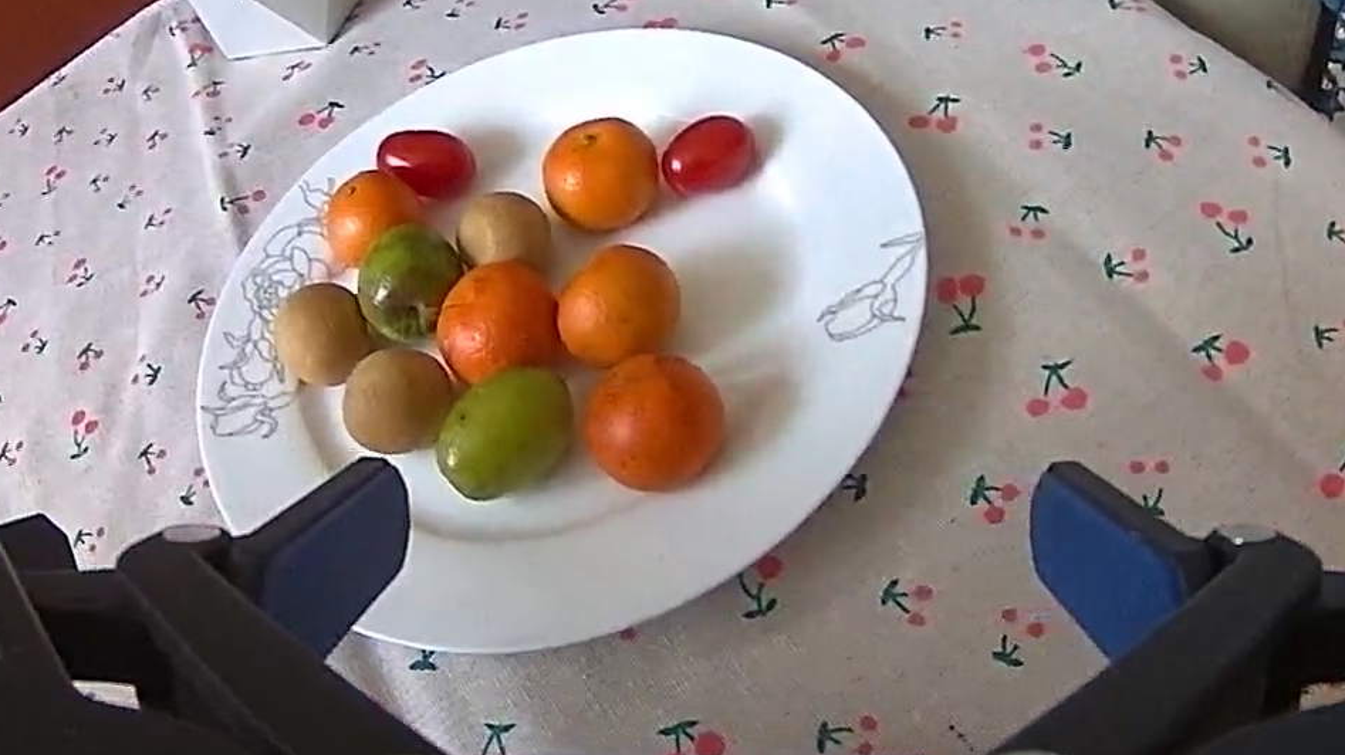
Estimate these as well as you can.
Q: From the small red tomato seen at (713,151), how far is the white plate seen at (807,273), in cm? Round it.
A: Around 5 cm.
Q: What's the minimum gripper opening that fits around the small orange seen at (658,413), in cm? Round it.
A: Around 3 cm.
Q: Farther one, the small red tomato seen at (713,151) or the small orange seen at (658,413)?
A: The small red tomato.
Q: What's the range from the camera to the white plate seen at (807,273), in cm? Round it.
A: Around 27 cm.
